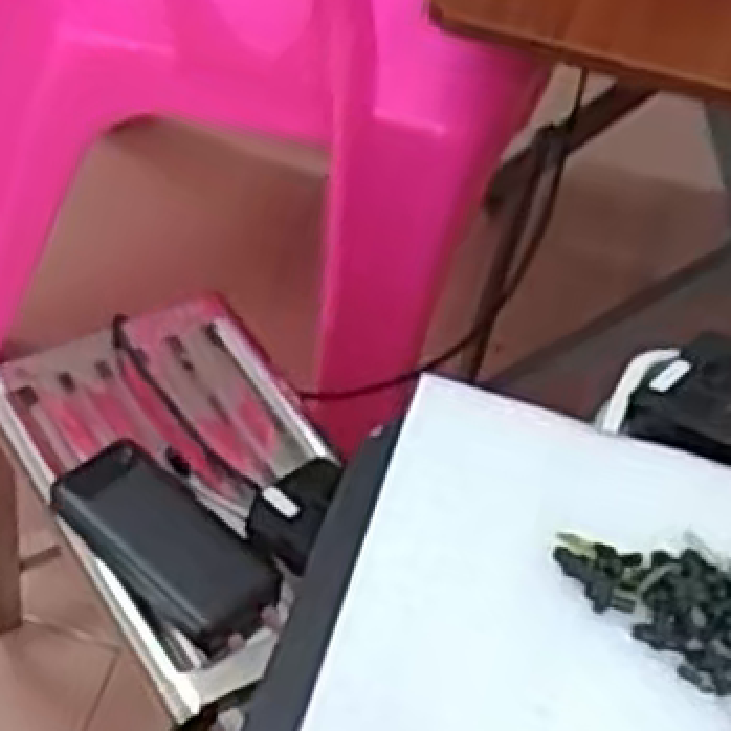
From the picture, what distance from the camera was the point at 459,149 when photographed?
1112 millimetres

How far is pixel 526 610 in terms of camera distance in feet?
1.348

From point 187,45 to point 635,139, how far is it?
0.630m

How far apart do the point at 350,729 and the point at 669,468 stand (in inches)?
5.43

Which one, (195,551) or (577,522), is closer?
(577,522)

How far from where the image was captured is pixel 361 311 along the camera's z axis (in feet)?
3.911

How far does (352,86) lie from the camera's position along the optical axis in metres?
1.111

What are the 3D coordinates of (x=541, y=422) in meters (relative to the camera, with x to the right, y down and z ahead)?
(0.054, 0.018, 0.461)

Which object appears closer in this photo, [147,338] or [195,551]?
[195,551]

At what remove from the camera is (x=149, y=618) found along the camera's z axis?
89.7cm

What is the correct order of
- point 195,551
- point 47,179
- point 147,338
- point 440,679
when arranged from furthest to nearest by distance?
point 47,179 → point 147,338 → point 195,551 → point 440,679

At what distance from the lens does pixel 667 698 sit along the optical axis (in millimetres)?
399

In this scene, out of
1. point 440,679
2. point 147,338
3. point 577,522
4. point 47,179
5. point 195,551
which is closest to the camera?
point 440,679

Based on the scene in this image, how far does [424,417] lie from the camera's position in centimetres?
45.5

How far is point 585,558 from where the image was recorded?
1.379ft

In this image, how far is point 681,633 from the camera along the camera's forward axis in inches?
16.17

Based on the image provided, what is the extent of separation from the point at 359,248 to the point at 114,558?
36.6 centimetres

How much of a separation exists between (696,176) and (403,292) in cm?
57.7

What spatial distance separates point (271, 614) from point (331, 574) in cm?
4.7

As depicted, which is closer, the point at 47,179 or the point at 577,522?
the point at 577,522

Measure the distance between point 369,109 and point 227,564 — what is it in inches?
15.32

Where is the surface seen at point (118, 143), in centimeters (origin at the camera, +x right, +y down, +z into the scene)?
(-28.7, -25.5, 168.0)

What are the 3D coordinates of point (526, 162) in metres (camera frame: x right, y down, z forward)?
(0.179, -0.227, 1.726)
